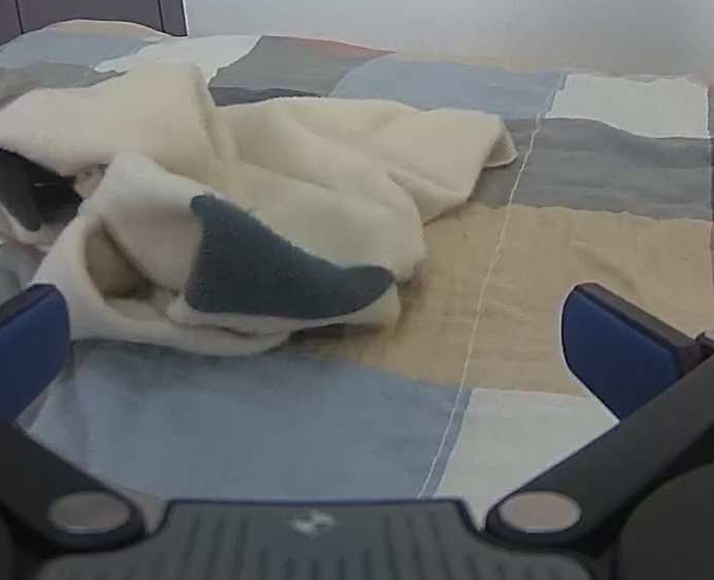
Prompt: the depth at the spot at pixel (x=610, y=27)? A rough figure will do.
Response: approximately 121cm

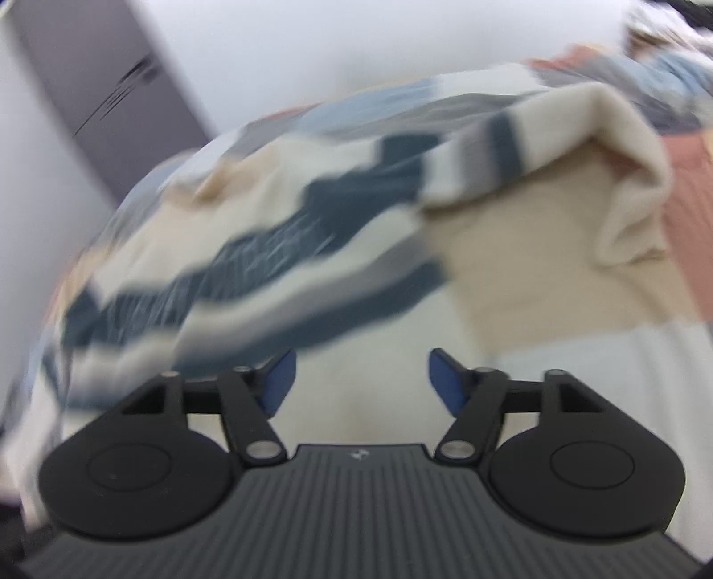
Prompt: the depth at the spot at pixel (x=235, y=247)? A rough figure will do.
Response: approximately 34cm

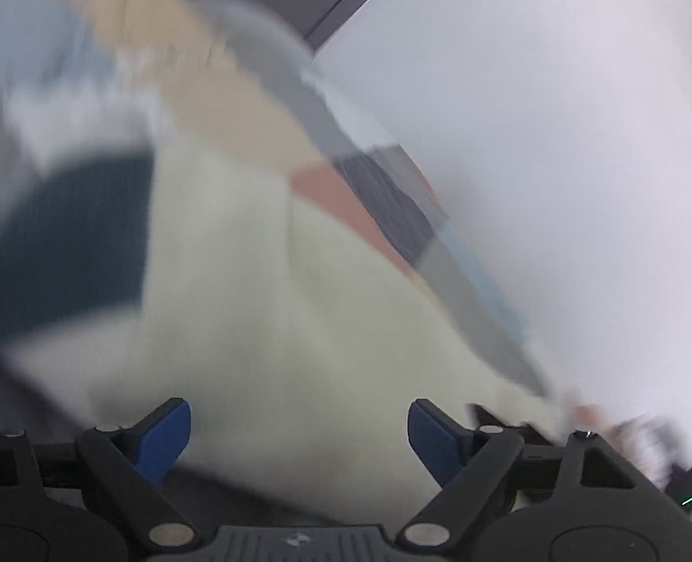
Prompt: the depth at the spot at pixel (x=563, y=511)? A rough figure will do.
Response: approximately 6cm

